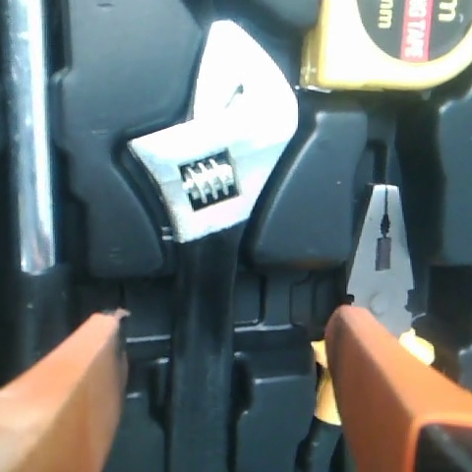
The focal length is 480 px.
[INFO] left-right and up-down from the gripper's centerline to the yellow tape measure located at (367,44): Right by 40 mm, then up by 69 mm
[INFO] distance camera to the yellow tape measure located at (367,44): 143 mm
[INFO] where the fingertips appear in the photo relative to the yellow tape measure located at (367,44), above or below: Below
